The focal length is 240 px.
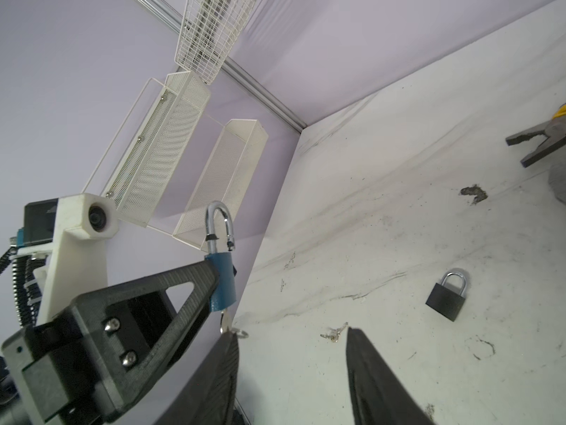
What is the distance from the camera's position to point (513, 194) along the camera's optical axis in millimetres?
266

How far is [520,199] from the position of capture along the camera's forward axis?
25.9 cm

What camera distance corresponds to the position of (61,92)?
52.0cm

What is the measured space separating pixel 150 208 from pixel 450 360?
0.55 m

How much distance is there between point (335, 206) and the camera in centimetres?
51.2

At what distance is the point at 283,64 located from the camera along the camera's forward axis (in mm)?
641

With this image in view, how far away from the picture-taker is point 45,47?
1.670 ft

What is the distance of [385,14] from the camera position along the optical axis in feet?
1.42

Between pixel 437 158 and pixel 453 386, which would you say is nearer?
pixel 453 386

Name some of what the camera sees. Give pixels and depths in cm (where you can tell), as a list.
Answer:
- small black padlock (446, 298): 27.2 cm
- small key (225, 323)

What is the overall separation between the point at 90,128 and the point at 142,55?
21.4 cm

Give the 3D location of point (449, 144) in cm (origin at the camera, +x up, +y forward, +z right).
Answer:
(9.7, 35.3, 25.4)

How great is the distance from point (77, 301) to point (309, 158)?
0.62 m

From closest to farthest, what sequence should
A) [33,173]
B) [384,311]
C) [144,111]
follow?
[384,311], [33,173], [144,111]

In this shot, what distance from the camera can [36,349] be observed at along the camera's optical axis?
0.430 feet

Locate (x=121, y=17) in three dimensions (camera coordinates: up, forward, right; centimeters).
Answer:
(44.3, 57.5, -39.1)

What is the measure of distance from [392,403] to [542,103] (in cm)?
39.8

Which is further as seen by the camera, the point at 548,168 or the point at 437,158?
the point at 437,158
